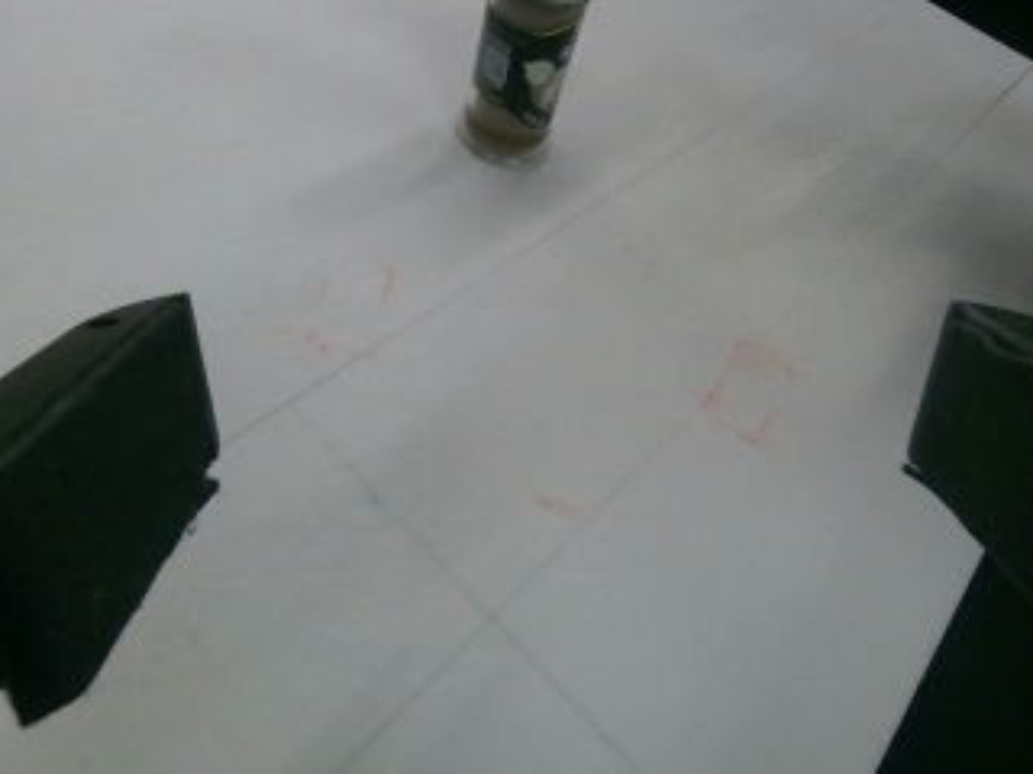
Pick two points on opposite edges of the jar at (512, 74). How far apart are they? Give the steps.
Physical span: about 3.4 cm
Edge pixels: (476, 65), (560, 86)
Span in the image = sqrt((560 - 476)^2 + (86 - 65)^2) = 87 px
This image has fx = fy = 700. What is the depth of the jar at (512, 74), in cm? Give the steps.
Distance from the camera = focal length * physical span / span in the image = 700 * 3.4 / 87 = 27.4 cm
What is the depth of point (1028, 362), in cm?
7.0
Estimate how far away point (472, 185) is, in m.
0.30
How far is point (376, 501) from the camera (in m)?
0.21
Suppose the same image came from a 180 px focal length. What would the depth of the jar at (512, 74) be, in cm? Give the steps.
Distance from the camera = focal length * physical span / span in the image = 180 * 3.4 / 87 = 7.0 cm
